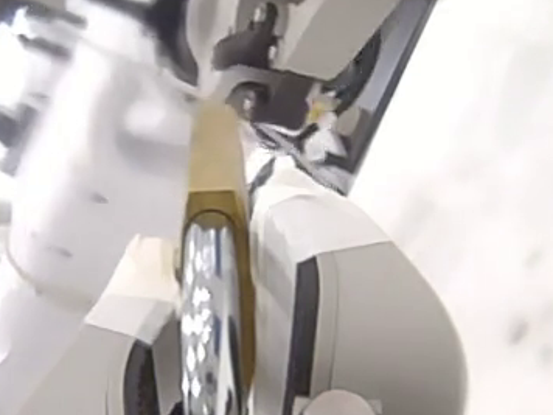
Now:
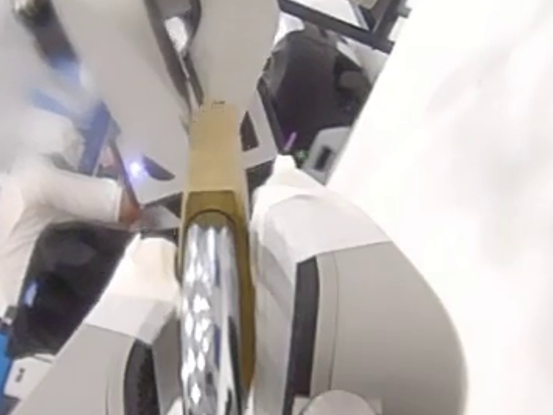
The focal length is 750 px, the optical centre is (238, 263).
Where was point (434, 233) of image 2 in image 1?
hidden
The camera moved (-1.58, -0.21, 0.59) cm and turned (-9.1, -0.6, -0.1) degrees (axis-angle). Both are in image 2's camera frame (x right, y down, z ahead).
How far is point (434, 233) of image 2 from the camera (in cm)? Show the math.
In image 1: hidden, so can't triangulate
Depth ≈ 42.9 cm
